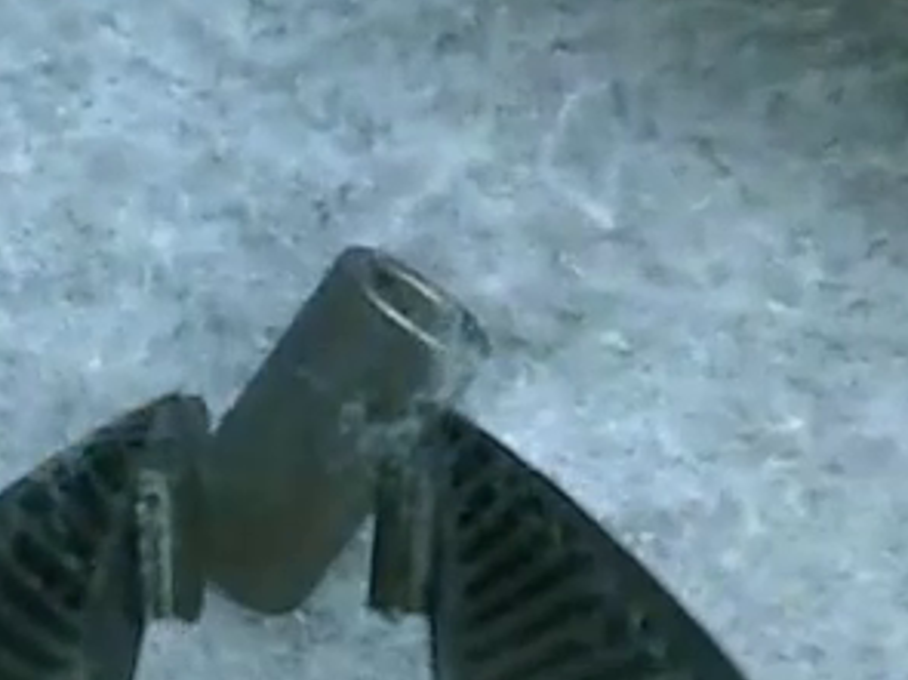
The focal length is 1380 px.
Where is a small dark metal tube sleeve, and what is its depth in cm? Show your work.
Position in the image: (380, 352)
Edges: (216, 582), (430, 282)
Apparent size = √((430 - 216)² + (582 - 282)²) = 369 px
Physical size ≈ 3.5 cm
Distance = focal length · physical size / apparent size = 1380 · 3.5 / 369 = 13.1 cm
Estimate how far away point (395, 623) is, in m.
0.150
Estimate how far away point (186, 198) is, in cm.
14.4
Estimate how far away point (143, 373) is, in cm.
14.8
